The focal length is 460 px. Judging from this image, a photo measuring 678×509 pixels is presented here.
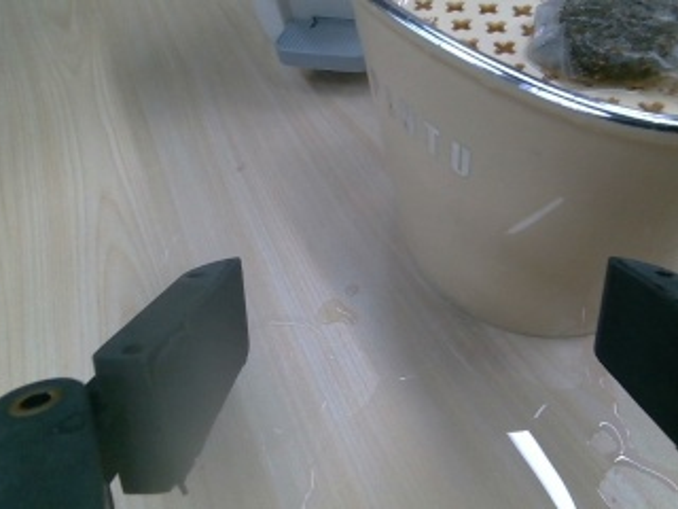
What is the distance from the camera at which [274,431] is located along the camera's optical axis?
0.189 m

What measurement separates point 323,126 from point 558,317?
18.0 centimetres

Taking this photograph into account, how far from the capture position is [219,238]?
9.82 inches

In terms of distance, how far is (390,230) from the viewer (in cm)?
23.4

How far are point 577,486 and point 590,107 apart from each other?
0.140 meters

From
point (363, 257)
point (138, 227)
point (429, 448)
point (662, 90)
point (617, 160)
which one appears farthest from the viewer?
point (138, 227)

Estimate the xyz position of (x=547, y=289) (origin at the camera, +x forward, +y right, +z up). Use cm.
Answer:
(15.7, 7.4, -1.2)

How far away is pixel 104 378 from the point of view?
0.215 ft

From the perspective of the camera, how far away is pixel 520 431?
0.564ft

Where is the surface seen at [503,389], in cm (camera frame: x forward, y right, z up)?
(18.1, 6.7, -5.5)

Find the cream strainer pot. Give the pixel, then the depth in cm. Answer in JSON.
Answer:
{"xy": [526, 200], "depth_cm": 12.0}

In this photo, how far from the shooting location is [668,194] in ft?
0.322

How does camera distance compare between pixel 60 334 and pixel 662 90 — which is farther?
pixel 60 334

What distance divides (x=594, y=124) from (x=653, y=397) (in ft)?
0.170

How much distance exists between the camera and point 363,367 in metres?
0.197

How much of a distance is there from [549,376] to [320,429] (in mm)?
95

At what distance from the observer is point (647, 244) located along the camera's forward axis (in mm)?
124

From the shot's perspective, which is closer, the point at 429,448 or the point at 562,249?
the point at 562,249
